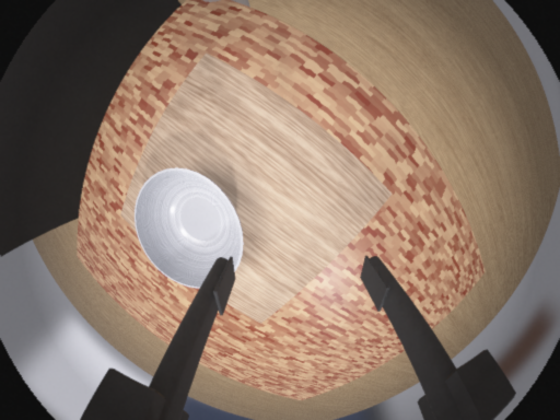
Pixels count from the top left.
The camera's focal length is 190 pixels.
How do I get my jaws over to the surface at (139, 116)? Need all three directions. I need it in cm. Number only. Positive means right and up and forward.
(-28.3, 16.0, 20.0)
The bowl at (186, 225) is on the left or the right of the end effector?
left
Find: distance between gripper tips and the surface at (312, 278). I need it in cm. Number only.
23.6
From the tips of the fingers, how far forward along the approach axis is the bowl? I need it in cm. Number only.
18.6
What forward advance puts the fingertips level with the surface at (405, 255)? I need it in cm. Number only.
17.6
